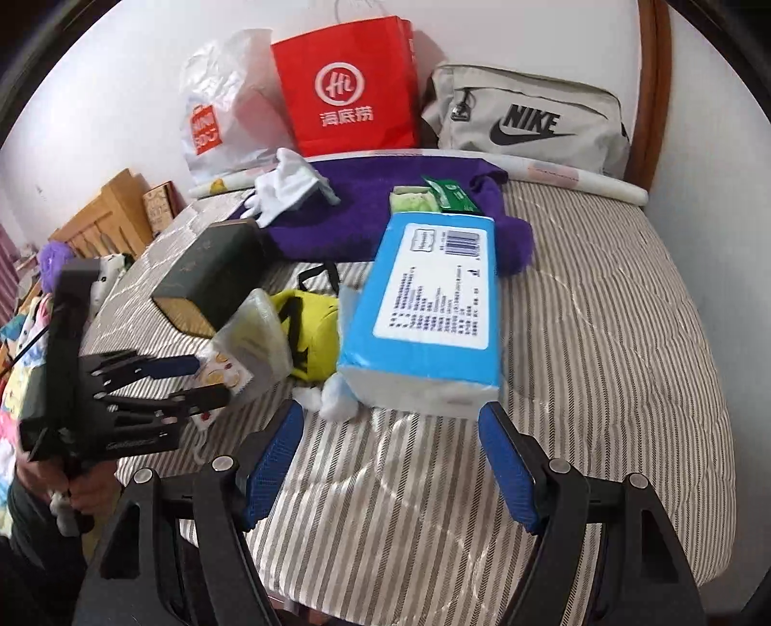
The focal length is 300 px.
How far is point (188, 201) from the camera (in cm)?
73.4
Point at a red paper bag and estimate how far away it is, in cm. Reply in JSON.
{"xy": [347, 87], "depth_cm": 37.5}
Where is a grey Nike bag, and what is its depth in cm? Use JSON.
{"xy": [525, 121], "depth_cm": 33.9}
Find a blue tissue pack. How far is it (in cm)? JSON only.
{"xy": [429, 308], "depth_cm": 17.4}
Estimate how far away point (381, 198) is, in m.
0.371
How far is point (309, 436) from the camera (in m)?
0.195
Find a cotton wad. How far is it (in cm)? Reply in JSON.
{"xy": [338, 402], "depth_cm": 18.2}
